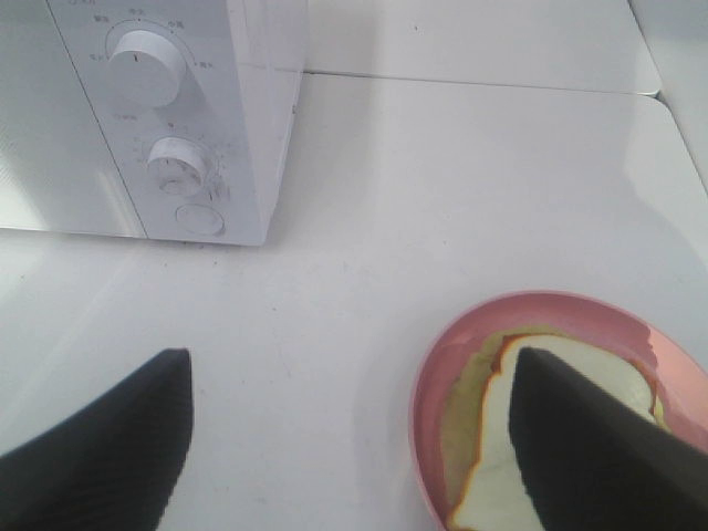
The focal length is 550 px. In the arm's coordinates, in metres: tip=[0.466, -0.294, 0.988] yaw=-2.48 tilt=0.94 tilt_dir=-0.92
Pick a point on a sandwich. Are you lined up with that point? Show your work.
Sandwich: at (486, 479)
Where the gripper would land if lowered vertically: (334, 526)
Offset right in the picture ≈ 0.083 m
Offset up in the picture ≈ 0.017 m
Picture right, in the arm's axes = (cos(yaw), sin(yaw)) = (cos(-2.48), sin(-2.48)) = (-0.789, -0.614)
Picture up, in the arm's axes = (-sin(yaw), cos(yaw)) = (0.614, -0.789)
Move = offset right × picture right + offset up × picture up = 0.083 × (-0.789, -0.614) + 0.017 × (0.614, -0.789) = (-0.055, -0.064) m
Goal = tip + move = (0.466, -0.294) + (-0.055, -0.064) = (0.411, -0.358) m
Distance to move = √((-0.055)² + (-0.064)²) = 0.084 m
Lined up (within 0.02 m)? 0.084 ≥ 0.02, so no
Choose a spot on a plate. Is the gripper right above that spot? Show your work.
Plate: at (445, 366)
Where the gripper would land if lowered vertically: (334, 526)
Offset right in the picture ≈ 0.076 m
Offset up in the picture ≈ 0.097 m
Picture right, in the arm's axes = (cos(yaw), sin(yaw)) = (cos(-2.48), sin(-2.48)) = (-0.789, -0.614)
Picture up, in the arm's axes = (-sin(yaw), cos(yaw)) = (0.614, -0.789)
Move = offset right × picture right + offset up × picture up = 0.076 × (-0.789, -0.614) + 0.097 × (0.614, -0.789) = (0.000, -0.123) m
Goal = tip + move = (0.466, -0.294) + (0.000, -0.123) = (0.466, -0.417) m
Distance to move = √(0.000² + (-0.123)²) = 0.123 m
Lined up (within 0.02 m)? 0.123 ≥ 0.02, so no
